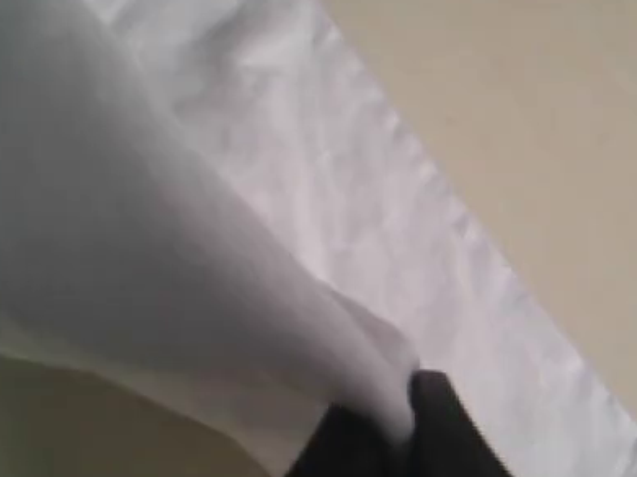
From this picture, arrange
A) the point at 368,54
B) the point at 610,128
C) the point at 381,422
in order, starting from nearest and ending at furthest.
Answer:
the point at 381,422, the point at 368,54, the point at 610,128

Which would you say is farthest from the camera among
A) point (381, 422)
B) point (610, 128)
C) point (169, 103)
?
point (610, 128)

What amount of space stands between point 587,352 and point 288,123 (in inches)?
6.07

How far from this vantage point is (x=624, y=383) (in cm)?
32.9

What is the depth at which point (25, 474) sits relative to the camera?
21.7cm

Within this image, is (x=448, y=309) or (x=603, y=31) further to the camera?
(x=603, y=31)

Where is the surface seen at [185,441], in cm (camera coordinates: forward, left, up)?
(23.8, 3.8, -5.8)

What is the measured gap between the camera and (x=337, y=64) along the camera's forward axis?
298mm

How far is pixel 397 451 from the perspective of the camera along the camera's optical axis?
0.105 metres

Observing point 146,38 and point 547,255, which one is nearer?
point 146,38

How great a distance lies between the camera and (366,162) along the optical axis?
293 millimetres

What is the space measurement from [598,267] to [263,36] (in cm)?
17.2

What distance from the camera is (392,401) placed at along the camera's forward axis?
0.346ft

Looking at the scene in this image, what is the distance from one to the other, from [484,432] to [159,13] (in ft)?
0.599

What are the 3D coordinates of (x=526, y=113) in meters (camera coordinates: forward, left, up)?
(0.342, -0.090, 0.054)

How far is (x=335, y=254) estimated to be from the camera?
0.910ft

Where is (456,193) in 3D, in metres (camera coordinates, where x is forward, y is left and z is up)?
(0.311, -0.054, 0.018)

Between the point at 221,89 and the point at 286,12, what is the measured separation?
1.71 inches

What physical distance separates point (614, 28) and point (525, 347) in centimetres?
18.0

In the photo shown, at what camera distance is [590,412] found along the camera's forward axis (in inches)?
12.45

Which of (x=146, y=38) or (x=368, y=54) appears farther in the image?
(x=368, y=54)

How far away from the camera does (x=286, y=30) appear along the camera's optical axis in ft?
0.951

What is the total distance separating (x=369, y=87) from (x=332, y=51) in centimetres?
1.9
